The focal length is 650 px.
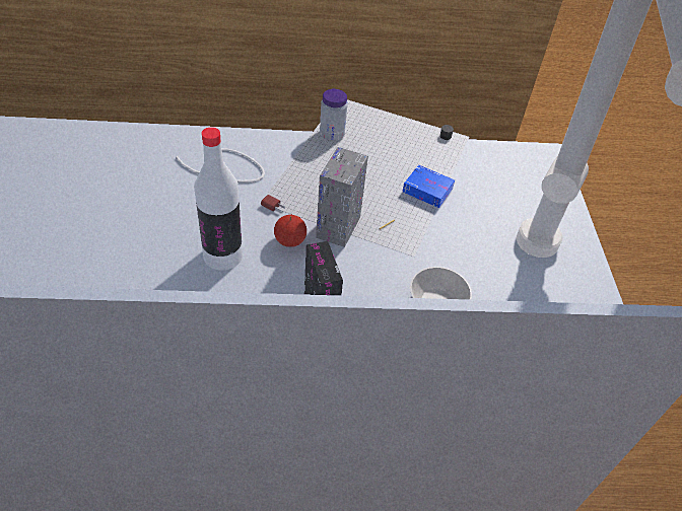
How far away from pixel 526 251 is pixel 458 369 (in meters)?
0.42

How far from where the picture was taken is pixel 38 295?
87.2 cm

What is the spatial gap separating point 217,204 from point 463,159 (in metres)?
0.66

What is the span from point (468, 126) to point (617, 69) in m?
0.94

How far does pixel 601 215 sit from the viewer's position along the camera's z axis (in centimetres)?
271.0

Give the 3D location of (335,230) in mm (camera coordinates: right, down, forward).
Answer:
(-11, -49, 1297)

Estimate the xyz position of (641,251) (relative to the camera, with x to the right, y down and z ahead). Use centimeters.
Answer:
(120.0, -1.4, 258.5)

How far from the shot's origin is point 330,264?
1052 mm

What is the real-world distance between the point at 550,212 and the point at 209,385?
2.363 feet

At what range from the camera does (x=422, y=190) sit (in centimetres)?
141.2

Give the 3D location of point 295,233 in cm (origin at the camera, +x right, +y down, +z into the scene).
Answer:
(-8.8, -4.2, 127.2)

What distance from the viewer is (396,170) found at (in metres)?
1.49

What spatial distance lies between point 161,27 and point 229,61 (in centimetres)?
19.2

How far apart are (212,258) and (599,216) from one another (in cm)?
198.0

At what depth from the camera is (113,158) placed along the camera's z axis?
145.1cm

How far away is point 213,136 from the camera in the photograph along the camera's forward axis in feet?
3.46

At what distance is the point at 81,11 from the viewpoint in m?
1.68

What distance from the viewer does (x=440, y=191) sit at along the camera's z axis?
4.639ft
